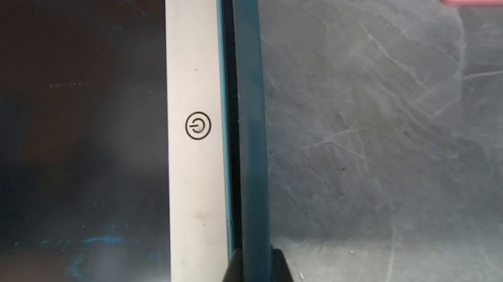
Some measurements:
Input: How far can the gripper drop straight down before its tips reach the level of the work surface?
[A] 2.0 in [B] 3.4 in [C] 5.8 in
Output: A
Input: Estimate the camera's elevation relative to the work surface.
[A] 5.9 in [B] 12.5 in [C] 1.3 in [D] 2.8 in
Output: A
